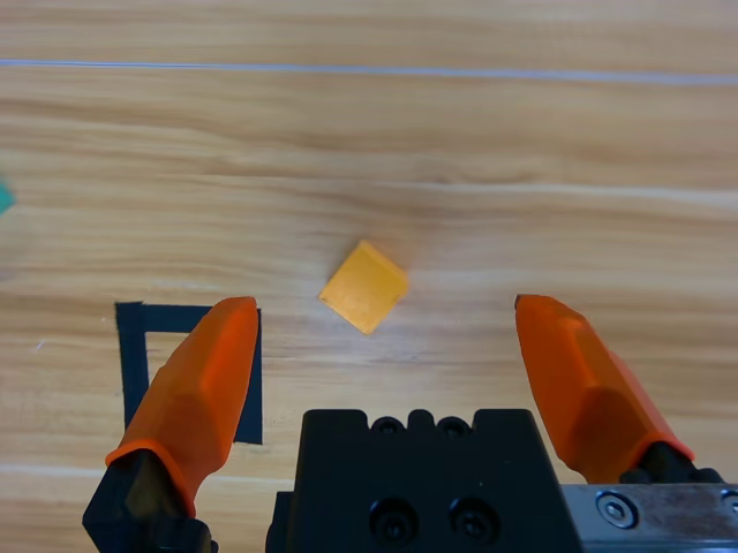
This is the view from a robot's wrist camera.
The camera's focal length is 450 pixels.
Can you estimate how wide the yellow cube near x=367, y=285 actually is? No need to be exact. -> Approximately 4 centimeters.
